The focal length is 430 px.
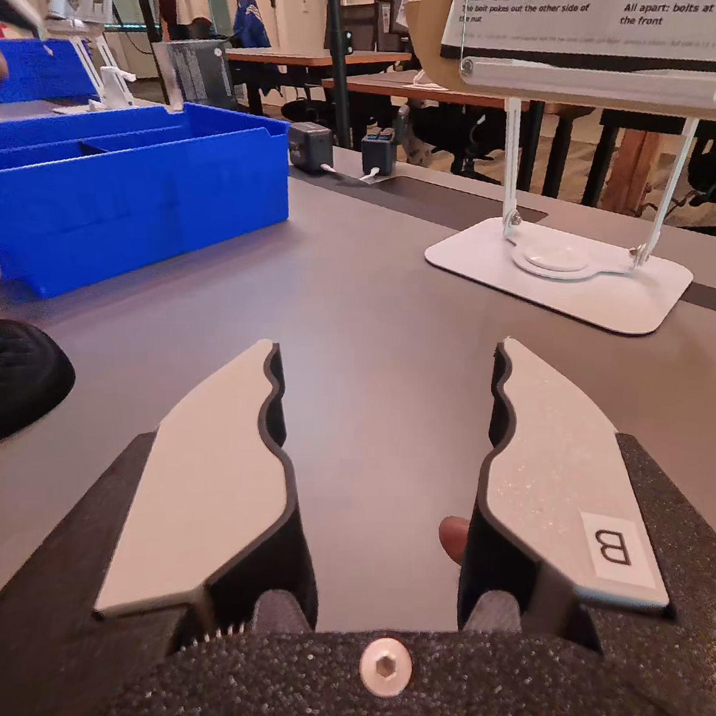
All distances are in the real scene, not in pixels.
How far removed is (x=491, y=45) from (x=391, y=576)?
394 mm

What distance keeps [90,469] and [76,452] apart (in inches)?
0.69

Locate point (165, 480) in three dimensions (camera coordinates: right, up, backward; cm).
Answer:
(-3.4, -2.2, -8.1)

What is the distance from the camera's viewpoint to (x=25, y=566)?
0.221ft

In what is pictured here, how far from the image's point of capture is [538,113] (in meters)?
1.418

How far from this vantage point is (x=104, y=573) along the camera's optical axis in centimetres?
6.6

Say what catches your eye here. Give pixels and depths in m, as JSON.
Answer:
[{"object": "divided blue plastic bin", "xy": [131, 201], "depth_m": 0.398}]

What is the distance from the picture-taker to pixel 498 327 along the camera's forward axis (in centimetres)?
33.7

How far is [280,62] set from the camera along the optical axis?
2.292 m

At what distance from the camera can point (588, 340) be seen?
31.8 cm

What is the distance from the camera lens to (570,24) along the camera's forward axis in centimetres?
30.5

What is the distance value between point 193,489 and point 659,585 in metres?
0.076

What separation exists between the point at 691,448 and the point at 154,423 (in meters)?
0.314

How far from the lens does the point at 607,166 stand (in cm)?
172.7

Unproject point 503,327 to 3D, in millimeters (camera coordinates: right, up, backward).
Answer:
(118, 24, -336)
